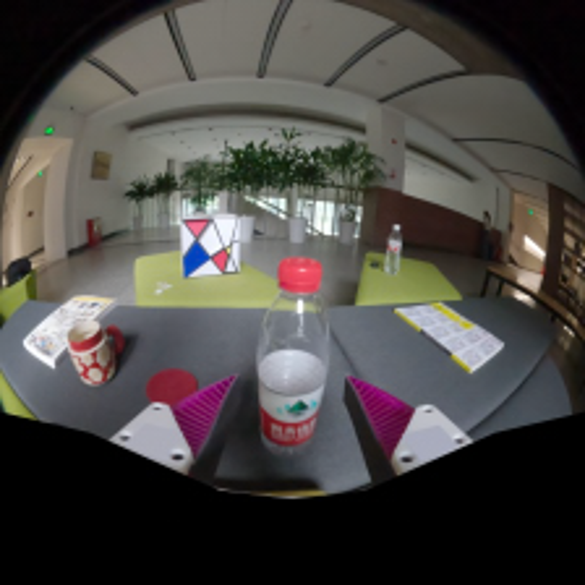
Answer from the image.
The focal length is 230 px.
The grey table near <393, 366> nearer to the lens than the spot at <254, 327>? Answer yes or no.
Yes
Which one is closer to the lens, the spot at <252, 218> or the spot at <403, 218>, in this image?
The spot at <252, 218>
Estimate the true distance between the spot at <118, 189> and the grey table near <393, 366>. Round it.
6.6 metres
